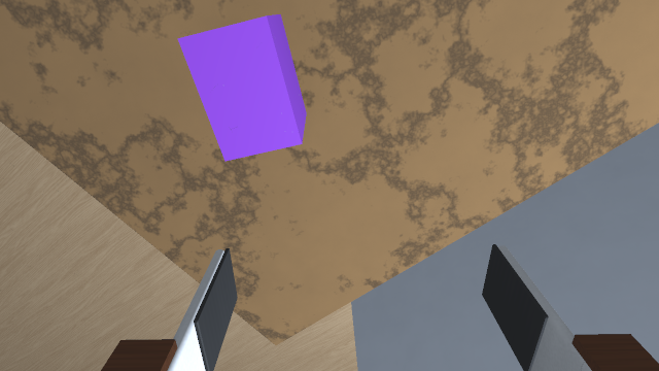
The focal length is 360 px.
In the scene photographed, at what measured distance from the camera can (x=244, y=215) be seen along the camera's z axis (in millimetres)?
380

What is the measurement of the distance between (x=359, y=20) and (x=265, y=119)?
0.414 feet

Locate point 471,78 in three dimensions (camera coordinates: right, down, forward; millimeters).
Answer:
(128, -96, 321)

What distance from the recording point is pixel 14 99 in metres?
0.321

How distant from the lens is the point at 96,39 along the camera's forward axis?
301mm

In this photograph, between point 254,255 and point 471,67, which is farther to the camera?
point 254,255

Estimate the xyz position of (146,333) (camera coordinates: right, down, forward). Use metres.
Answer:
(-0.841, 0.680, 1.636)

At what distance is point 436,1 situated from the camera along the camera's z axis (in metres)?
0.293

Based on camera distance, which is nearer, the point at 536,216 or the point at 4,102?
the point at 4,102

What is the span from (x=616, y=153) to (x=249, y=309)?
66.2 centimetres

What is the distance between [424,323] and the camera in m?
0.617

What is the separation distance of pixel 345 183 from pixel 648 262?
423 mm

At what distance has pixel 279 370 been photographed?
1.767m

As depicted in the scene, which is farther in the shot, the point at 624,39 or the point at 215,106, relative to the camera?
the point at 624,39

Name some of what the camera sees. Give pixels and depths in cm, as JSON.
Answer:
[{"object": "block", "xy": [247, 86], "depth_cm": 23.8}]

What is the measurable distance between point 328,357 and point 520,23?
173.6 centimetres

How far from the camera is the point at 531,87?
32.5cm

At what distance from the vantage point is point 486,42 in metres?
0.308
